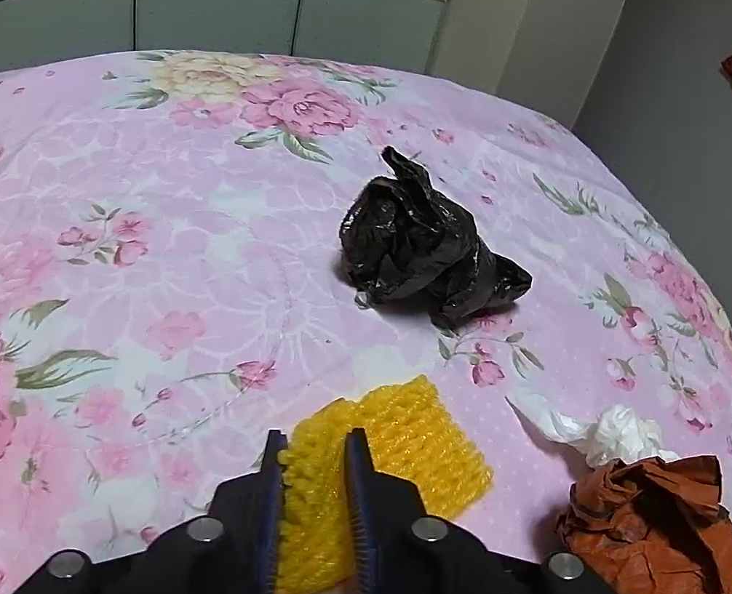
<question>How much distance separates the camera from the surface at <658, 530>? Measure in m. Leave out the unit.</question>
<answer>0.097</answer>
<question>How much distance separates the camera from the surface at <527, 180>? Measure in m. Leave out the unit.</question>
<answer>0.295</answer>
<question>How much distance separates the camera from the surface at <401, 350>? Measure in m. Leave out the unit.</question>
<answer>0.166</answer>
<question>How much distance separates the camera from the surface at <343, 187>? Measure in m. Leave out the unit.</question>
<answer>0.231</answer>
